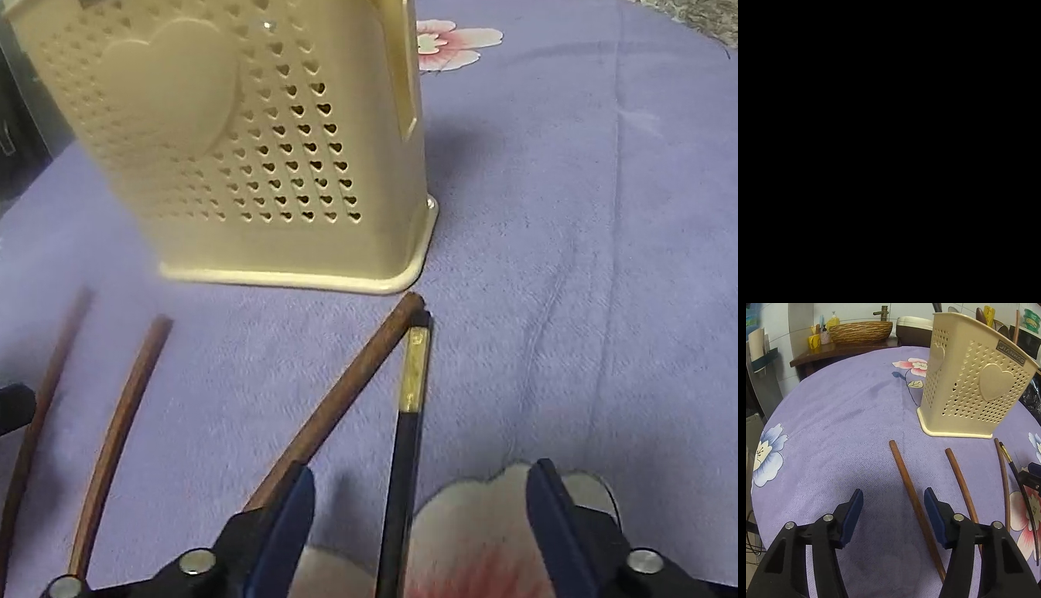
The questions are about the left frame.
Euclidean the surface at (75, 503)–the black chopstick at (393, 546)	12.8 centimetres
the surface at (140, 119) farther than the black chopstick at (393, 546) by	2.4 centimetres
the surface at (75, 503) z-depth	15.0 centimetres
